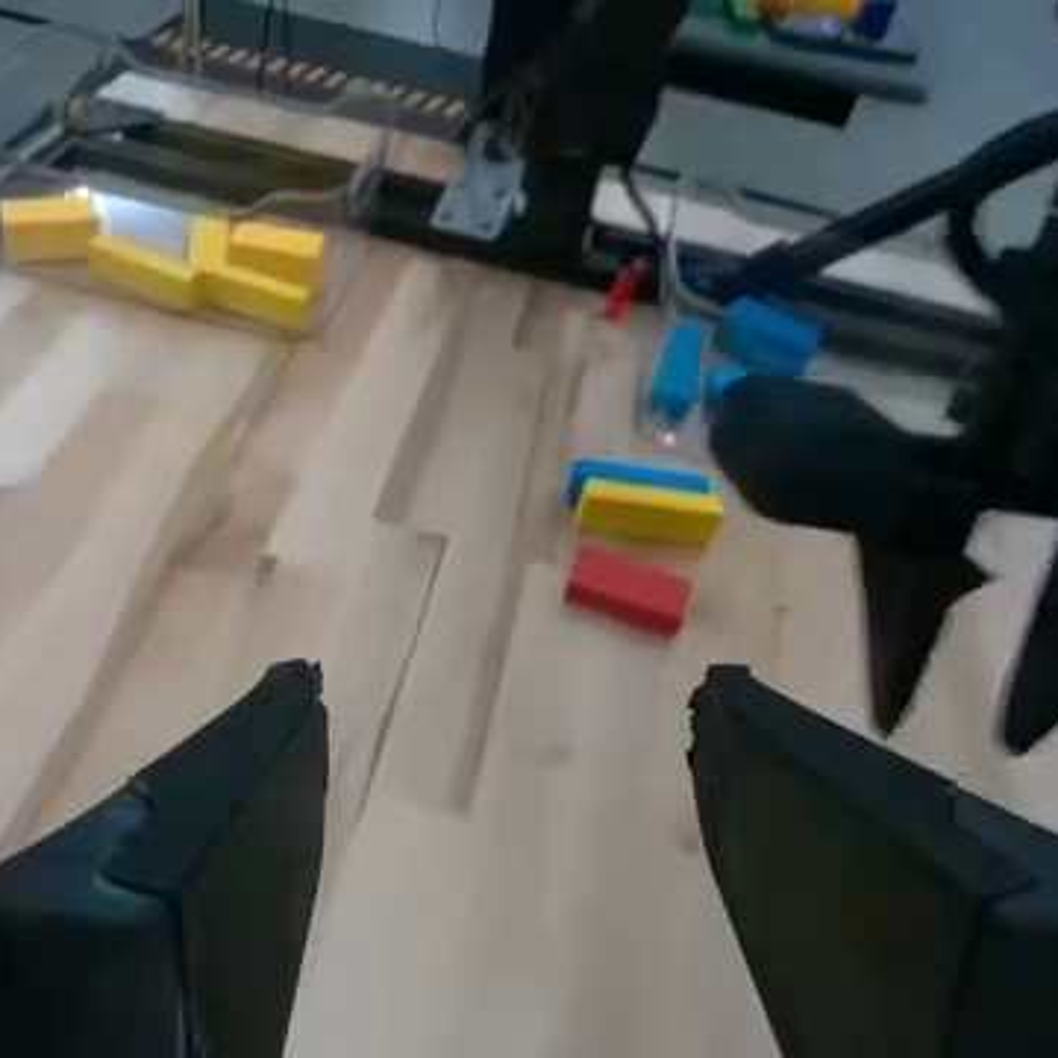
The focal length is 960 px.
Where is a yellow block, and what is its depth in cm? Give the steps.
Location: (636, 512)
Edges: (580, 504), (720, 522)
Span in the image = √((720 - 580)² + (522 - 504)²) = 141 px
True span ≈ 7.7 cm
Distance = focal length · true span / span in the image = 960 · 7.7 / 141 = 52.4 cm
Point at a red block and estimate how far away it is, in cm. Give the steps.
Location: (630, 589)
Edges: (570, 570), (682, 608)
Span in the image = √((682 - 570)² + (608 - 570)²) = 118 px
True span ≈ 5.8 cm
Distance = focal length · true span / span in the image = 960 · 5.8 / 118 = 47.2 cm
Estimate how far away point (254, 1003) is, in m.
0.075
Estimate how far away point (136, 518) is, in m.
0.490
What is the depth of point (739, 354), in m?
0.642
